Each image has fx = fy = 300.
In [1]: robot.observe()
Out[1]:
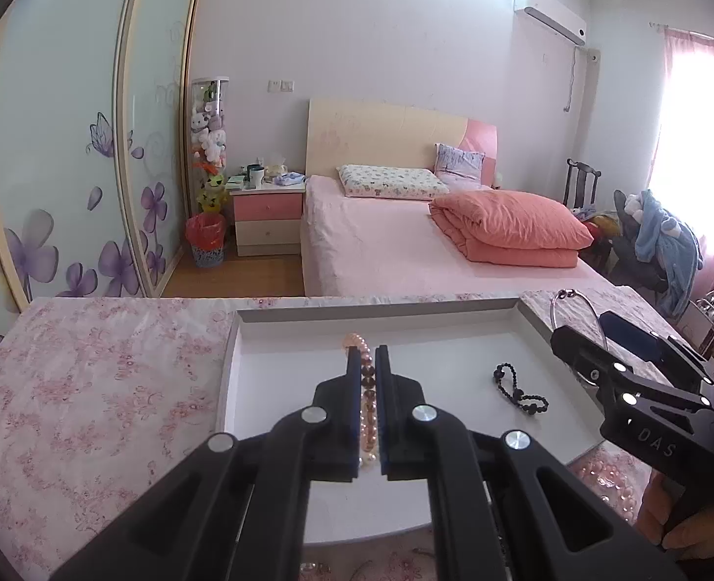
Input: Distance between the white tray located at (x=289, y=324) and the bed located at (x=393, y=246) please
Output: 3 feet
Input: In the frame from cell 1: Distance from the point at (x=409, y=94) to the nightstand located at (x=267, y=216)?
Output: 4 feet
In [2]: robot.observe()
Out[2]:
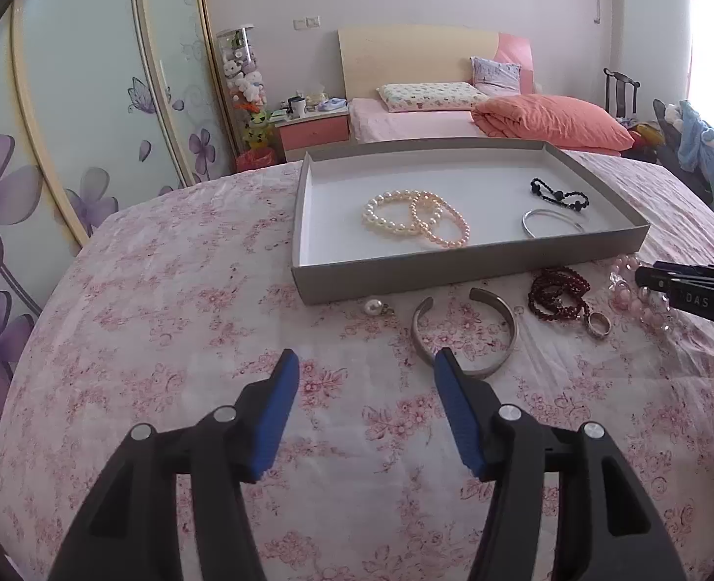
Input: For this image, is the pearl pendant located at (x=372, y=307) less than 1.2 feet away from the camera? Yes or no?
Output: yes
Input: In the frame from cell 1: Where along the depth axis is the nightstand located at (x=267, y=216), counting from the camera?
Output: 6 feet
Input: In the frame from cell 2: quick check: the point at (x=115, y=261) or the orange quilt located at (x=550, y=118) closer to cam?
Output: the point at (x=115, y=261)
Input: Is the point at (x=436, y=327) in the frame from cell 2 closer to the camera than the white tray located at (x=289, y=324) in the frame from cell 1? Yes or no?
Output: yes
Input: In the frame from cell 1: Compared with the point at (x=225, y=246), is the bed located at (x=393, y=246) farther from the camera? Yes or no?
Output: no
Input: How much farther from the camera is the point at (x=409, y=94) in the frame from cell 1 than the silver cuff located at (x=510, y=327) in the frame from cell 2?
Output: 5 feet
